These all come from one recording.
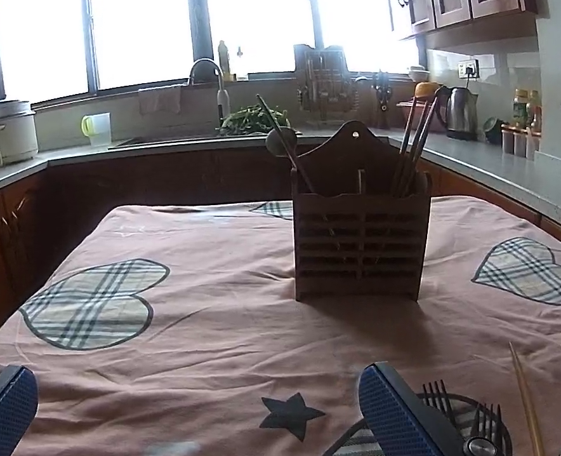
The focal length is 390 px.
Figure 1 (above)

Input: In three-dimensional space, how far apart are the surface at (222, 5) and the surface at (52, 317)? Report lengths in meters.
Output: 2.16m.
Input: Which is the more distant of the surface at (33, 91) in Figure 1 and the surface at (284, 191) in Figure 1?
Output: The surface at (33, 91) in Figure 1.
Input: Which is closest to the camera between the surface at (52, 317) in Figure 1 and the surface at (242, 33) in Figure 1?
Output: The surface at (52, 317) in Figure 1.
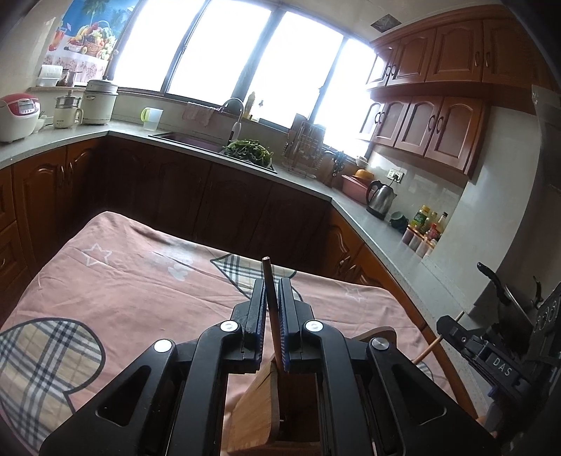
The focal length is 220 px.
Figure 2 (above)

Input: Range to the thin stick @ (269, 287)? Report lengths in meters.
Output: 0.11m.
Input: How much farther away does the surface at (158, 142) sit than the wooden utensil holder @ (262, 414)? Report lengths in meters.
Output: 0.90m.
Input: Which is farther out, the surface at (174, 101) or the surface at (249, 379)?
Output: The surface at (174, 101).
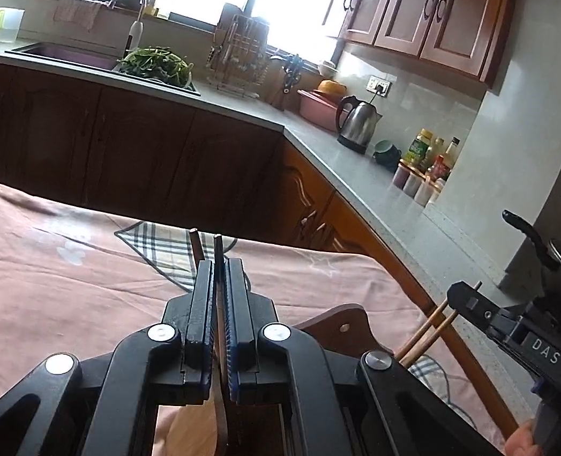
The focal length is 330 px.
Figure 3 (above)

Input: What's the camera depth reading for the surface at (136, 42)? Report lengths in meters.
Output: 1.24m.
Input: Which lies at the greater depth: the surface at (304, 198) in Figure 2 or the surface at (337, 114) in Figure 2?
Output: The surface at (337, 114) in Figure 2.
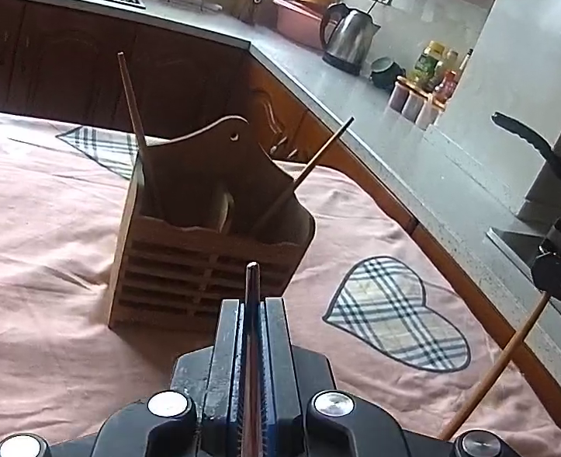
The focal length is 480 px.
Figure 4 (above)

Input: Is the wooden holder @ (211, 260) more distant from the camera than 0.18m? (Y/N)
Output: Y.
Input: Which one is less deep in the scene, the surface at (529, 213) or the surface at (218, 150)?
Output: The surface at (218, 150).
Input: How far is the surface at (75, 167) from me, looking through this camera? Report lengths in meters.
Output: 0.57m.
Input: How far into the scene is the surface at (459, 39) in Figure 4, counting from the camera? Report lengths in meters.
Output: 1.41m.
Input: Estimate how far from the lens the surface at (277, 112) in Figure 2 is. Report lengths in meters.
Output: 1.67m.
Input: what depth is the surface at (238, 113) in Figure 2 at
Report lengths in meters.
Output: 1.45m.
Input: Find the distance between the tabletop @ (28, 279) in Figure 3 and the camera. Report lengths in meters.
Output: 0.28m.
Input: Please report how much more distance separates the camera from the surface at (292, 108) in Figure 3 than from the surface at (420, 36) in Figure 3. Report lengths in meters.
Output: 0.69m.
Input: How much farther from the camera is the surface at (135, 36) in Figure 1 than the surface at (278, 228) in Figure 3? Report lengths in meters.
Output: 0.81m.
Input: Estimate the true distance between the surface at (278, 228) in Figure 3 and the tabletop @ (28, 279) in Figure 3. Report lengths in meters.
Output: 0.96m.
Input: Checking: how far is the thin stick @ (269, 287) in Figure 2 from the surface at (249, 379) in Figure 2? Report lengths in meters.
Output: 0.20m.
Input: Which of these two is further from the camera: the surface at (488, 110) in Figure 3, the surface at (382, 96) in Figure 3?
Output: The surface at (382, 96) in Figure 3.
